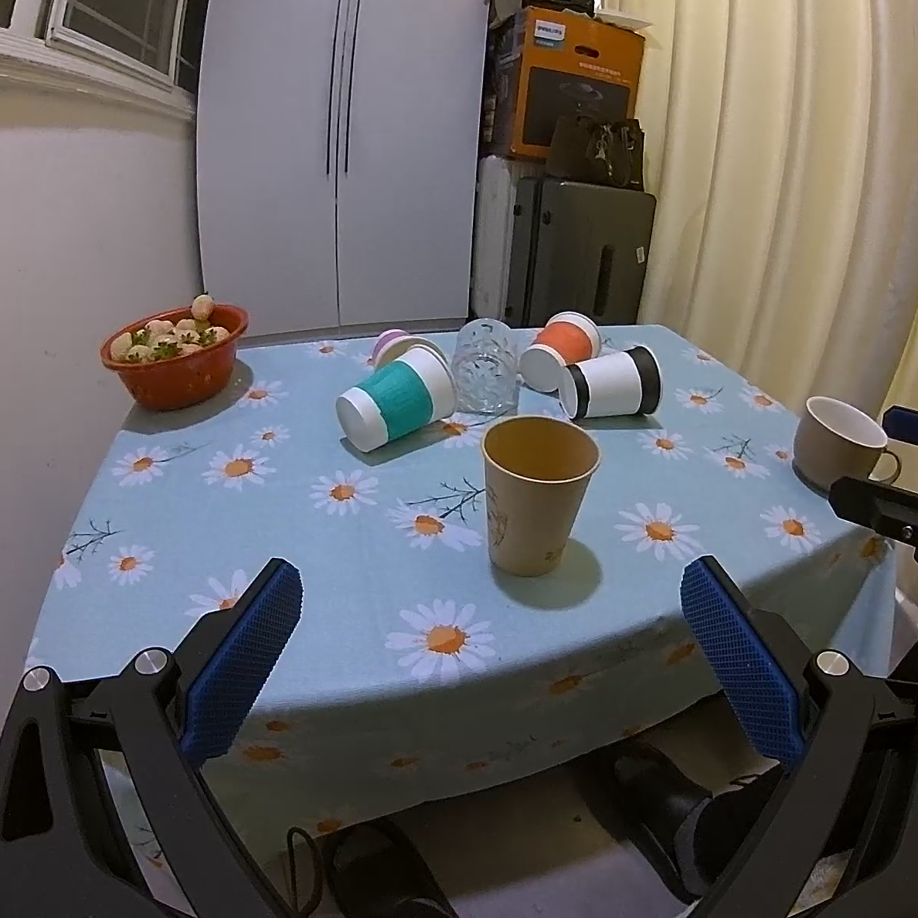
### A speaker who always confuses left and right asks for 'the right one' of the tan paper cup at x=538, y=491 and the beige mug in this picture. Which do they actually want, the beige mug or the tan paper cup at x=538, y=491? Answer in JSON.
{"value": "the tan paper cup"}

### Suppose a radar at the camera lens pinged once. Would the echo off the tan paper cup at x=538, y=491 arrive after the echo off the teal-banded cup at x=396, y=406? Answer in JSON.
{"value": "no"}

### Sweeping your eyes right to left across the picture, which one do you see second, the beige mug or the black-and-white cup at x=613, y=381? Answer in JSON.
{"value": "the black-and-white cup"}

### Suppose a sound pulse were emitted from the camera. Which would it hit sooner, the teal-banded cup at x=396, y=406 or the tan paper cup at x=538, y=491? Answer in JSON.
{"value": "the tan paper cup"}

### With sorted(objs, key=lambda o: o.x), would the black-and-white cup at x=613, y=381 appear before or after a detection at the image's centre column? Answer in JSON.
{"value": "after"}

